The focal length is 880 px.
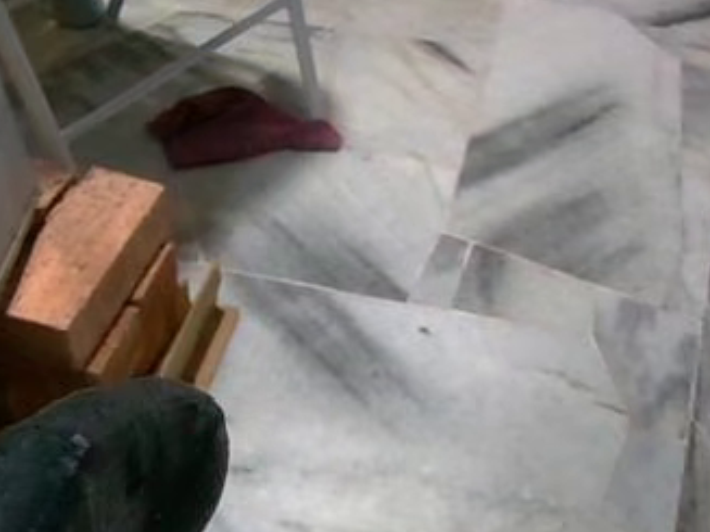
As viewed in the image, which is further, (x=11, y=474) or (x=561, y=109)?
(x=561, y=109)

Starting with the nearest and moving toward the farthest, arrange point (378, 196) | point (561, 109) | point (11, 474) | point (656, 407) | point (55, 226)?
point (11, 474) → point (55, 226) → point (656, 407) → point (378, 196) → point (561, 109)

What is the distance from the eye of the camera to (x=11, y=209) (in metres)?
0.816

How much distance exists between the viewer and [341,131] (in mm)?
1294

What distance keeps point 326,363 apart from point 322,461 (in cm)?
12.8

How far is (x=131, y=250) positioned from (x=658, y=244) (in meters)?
0.684

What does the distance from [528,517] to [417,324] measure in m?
0.272

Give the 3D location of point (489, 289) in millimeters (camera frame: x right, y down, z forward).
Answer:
(167, 31, 1089)

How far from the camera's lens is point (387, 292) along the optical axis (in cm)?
108.1

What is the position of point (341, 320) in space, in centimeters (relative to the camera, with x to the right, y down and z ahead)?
(-1.6, 6.6, 104.9)

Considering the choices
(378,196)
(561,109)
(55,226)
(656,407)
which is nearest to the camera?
(55,226)

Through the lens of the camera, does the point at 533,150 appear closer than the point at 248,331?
No

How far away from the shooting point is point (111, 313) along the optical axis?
2.794ft

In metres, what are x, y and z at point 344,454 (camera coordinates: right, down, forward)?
(-0.012, 0.201, 0.924)

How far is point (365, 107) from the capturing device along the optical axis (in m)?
1.332

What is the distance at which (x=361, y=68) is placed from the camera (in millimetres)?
1402

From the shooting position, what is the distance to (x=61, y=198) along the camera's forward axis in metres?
0.905

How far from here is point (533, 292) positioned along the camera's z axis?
1.089m

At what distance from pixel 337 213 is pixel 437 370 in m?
0.279

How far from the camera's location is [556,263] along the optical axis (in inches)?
44.33

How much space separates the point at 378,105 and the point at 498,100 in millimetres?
183

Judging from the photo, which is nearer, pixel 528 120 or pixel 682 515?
pixel 682 515
